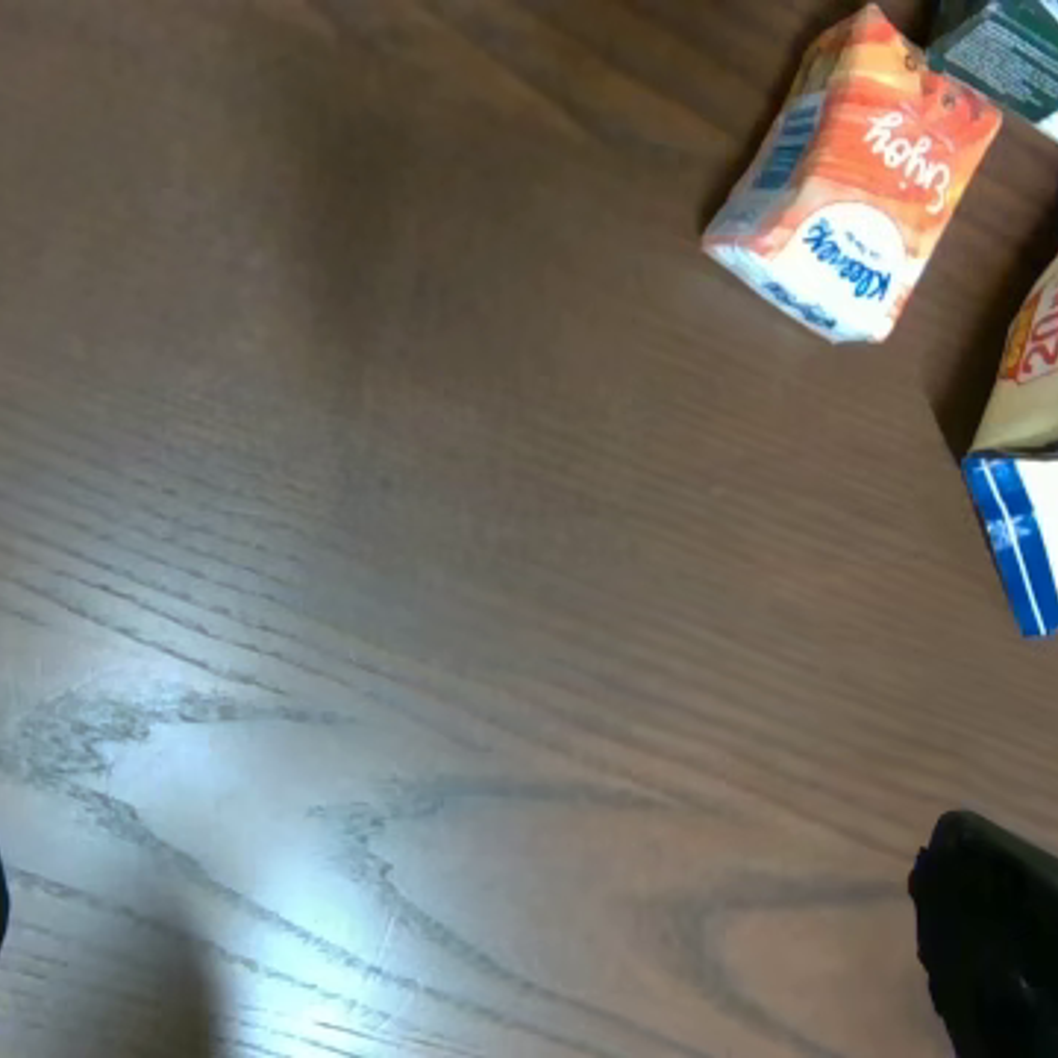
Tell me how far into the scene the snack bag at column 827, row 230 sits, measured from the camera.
9.7 in or so.

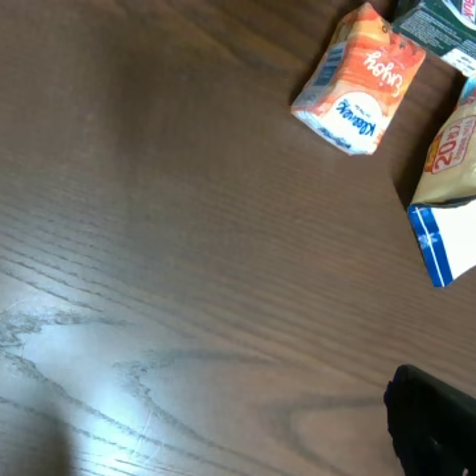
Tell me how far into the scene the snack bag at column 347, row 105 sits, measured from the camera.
9.7 in or so.

